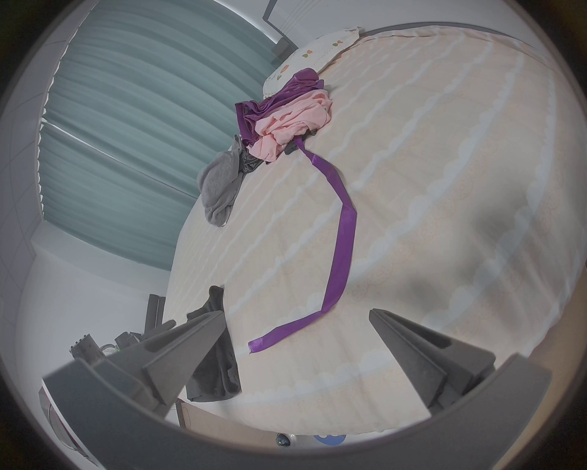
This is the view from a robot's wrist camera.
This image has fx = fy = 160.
Q: Please identify which of the spot at pixel <300, 350> and the spot at pixel <222, 122> is nearest the camera.
A: spot at pixel <300, 350>
Q: Tell me how far into the scene the spot at pixel <319, 315> sits, measured from the camera. Measure in meters. Number only.
A: 0.148
Q: Quick one: depth of the spot at pixel <166, 253>? Measure in meters. Number only.
A: 2.057
Q: So which is further, the spot at pixel <402, 199> or the spot at pixel <256, 245>?
A: spot at pixel <256, 245>
Q: Estimate depth: the spot at pixel <333, 359>. Measure in meters. Number only.
A: 0.122
